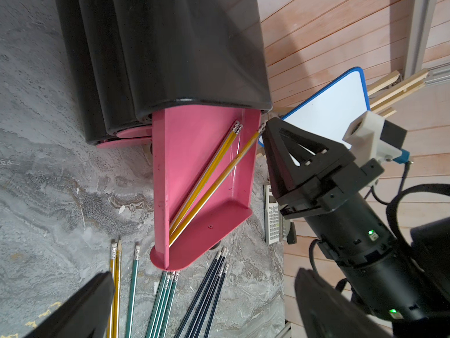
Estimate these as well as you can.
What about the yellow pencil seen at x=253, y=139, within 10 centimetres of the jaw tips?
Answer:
No.
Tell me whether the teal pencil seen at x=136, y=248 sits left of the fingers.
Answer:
Yes.
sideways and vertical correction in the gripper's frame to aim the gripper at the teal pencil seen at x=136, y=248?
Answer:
9.8 centimetres to the left, then 14.0 centimetres down.
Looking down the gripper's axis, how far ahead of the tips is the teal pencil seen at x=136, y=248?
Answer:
14.3 centimetres.
